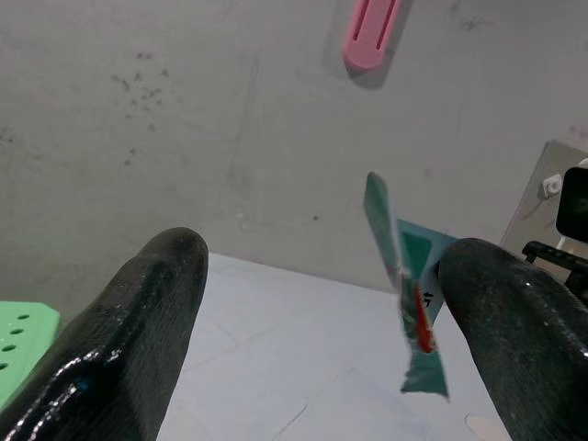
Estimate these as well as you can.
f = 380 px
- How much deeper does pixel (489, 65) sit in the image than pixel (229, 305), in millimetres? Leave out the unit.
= 272
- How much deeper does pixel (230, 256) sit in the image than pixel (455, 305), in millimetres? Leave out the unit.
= 656
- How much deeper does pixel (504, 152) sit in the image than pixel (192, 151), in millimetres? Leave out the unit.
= 159
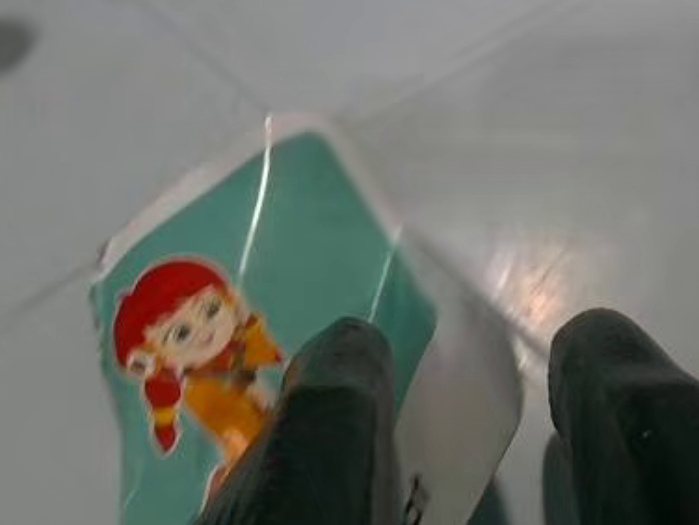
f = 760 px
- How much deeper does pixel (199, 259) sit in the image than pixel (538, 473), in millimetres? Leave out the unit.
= 21
